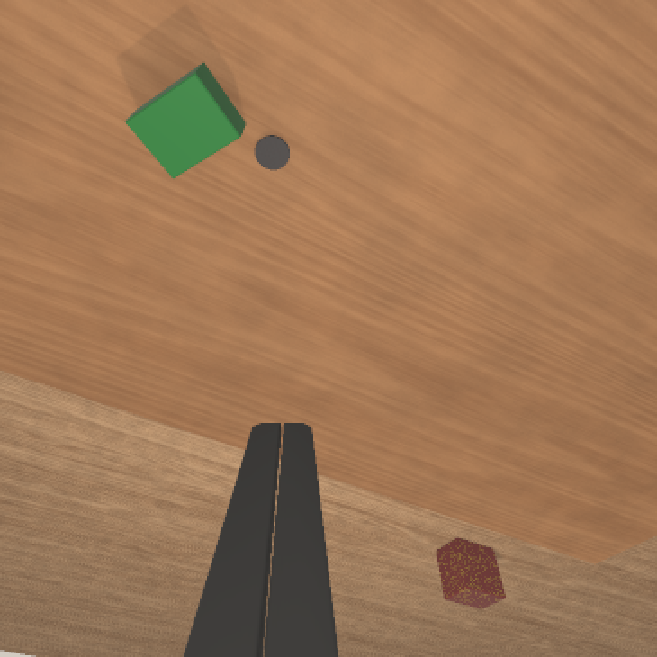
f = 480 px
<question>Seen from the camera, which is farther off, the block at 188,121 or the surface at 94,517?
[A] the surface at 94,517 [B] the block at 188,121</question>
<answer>A</answer>
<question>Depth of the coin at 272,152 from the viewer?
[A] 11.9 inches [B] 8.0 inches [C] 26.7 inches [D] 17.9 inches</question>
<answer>A</answer>
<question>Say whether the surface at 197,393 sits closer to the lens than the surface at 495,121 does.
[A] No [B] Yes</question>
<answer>A</answer>
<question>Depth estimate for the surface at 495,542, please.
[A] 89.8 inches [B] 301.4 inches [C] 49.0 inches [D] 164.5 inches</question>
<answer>A</answer>
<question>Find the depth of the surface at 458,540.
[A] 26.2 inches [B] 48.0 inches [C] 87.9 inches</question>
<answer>C</answer>
